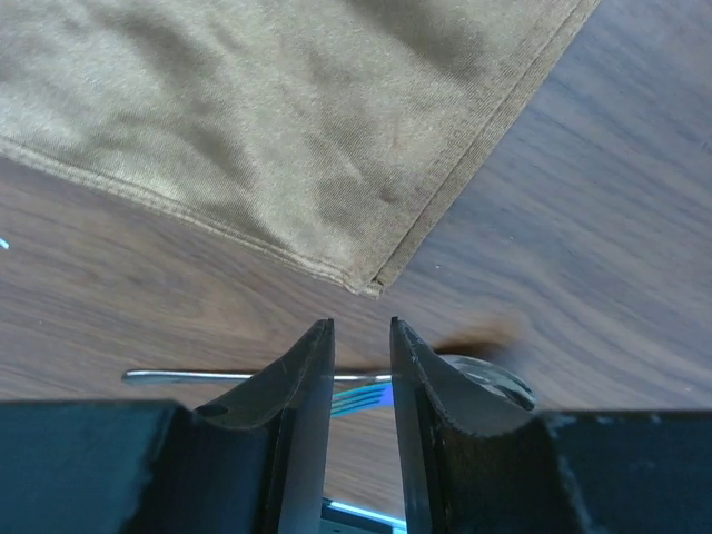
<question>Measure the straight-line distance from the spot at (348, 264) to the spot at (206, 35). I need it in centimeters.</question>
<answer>About 8.8 centimeters.</answer>
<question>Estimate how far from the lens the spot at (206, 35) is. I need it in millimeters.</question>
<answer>The spot at (206, 35) sits about 116 millimeters away.</answer>
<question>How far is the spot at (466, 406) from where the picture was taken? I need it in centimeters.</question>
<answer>I'd estimate 7.4 centimeters.</answer>
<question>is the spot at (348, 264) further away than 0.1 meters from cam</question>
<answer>yes</answer>
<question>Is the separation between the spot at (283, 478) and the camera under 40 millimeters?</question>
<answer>no</answer>
